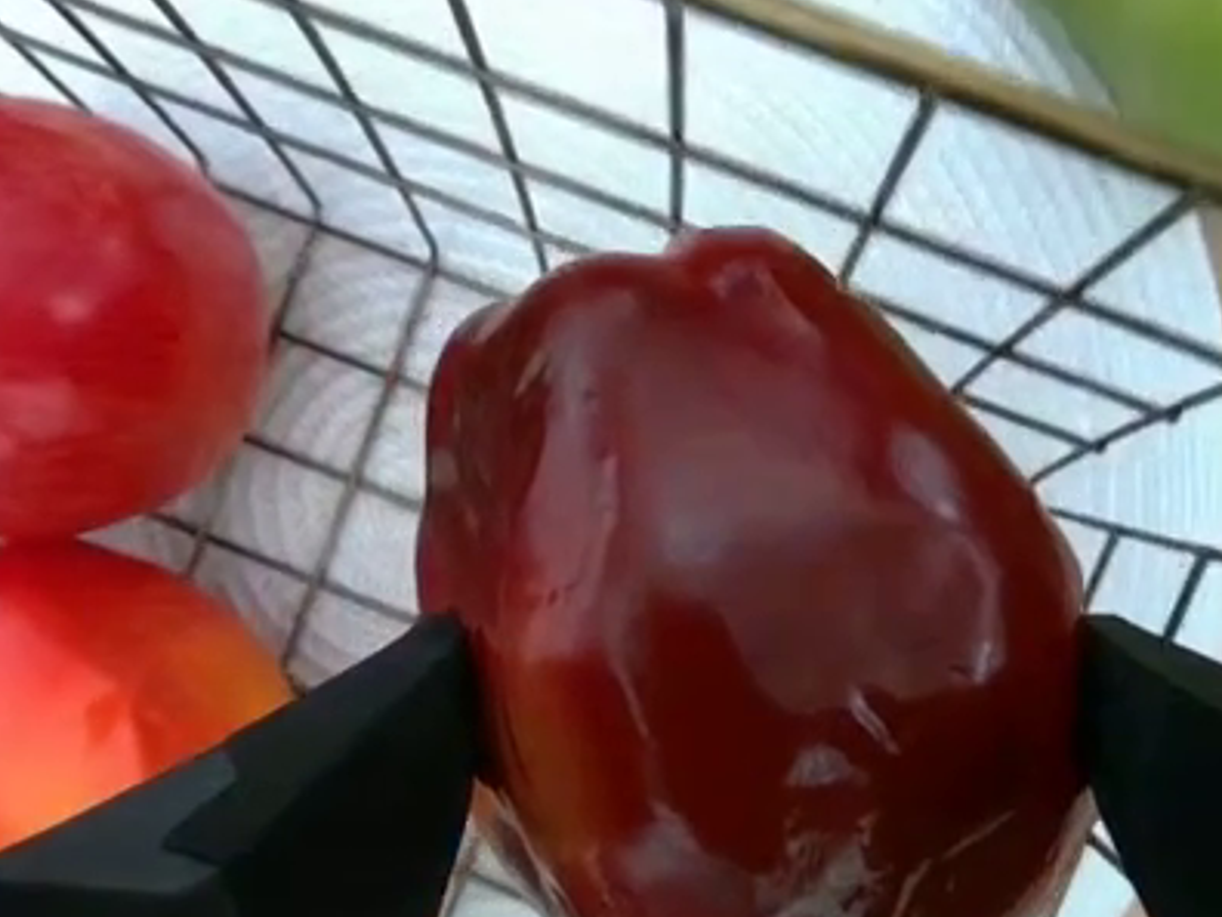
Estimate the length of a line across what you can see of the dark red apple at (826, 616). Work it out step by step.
Actual size ≈ 5.7 cm
Edge pixels: (485, 721), (1066, 544)
Apparent size = √((1066 - 485)² + (721 - 544)²) = 607 px
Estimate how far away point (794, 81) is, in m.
0.219
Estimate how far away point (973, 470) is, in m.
0.091
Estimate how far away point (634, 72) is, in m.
0.221
